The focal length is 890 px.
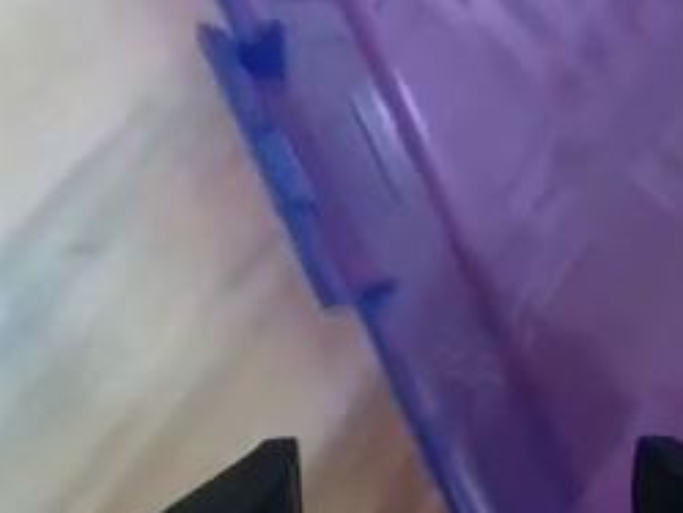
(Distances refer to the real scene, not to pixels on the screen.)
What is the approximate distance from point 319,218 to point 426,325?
2.2 cm

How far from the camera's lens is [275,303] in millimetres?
130

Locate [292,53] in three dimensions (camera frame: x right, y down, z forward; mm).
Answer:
(-7, -30, 135)

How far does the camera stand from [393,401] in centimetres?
13.0

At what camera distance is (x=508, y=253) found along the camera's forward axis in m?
0.14

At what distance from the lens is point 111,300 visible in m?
0.12

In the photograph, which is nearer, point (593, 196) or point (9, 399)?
point (9, 399)

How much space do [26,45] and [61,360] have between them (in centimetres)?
4.5

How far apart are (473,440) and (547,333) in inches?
0.80

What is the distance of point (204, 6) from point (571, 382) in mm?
79

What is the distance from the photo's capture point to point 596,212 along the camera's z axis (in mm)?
139

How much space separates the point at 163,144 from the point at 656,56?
8.1 centimetres

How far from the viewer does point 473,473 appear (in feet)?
0.42

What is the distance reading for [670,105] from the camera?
0.14m

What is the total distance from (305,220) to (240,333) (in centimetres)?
1.9

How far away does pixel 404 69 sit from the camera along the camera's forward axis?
0.454 ft

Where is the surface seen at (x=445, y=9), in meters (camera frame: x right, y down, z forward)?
(0.017, -0.038, 0.141)

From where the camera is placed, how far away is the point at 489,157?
13.8cm

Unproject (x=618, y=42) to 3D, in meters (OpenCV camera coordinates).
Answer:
(0.045, -0.035, 0.145)

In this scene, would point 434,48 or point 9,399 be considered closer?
point 9,399
